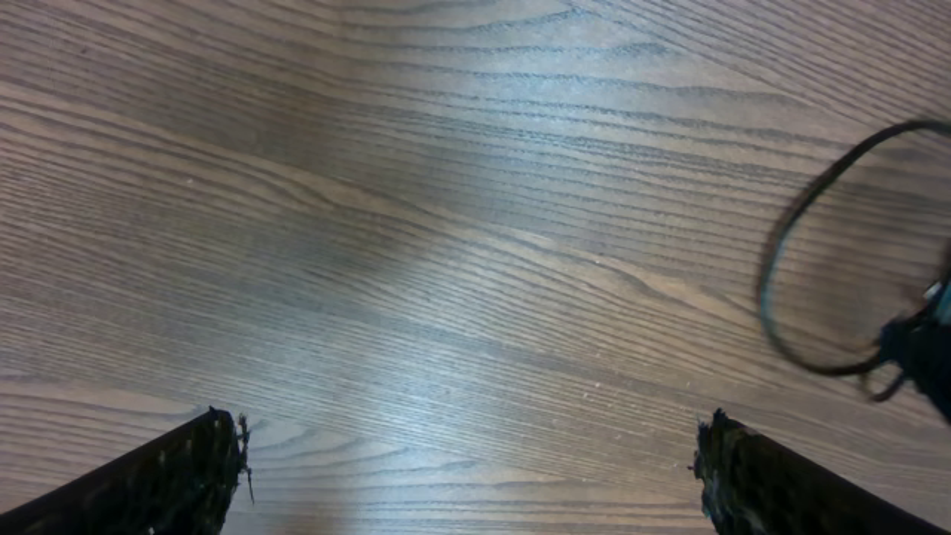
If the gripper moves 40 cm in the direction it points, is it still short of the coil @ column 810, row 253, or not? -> no
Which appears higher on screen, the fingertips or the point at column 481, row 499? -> the fingertips
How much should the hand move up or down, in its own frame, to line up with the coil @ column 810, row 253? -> down 5.4 cm
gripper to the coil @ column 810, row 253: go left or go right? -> right
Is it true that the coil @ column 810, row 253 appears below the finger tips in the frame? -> no
